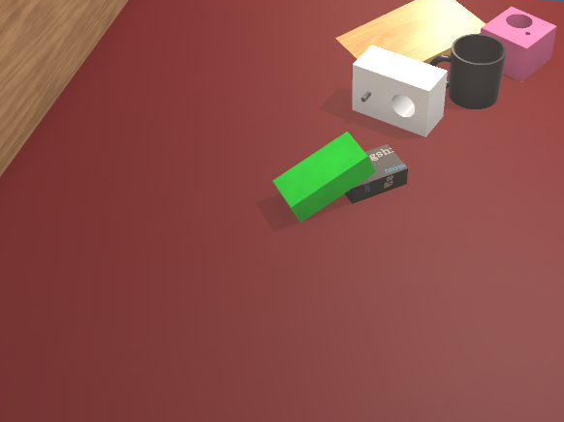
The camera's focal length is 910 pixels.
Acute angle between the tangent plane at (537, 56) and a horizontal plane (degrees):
90
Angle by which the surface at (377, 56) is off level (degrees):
0
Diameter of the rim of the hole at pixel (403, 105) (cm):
3.9
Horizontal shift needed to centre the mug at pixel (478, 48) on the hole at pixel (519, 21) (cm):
13.2
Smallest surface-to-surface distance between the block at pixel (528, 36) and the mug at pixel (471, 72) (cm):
3.6
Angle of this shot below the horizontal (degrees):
45
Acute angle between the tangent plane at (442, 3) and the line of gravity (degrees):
82
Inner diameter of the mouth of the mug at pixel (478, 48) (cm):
7.4
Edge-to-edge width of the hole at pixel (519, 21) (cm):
4.2
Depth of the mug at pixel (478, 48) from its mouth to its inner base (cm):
7.9
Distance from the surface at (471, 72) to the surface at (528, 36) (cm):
14.3
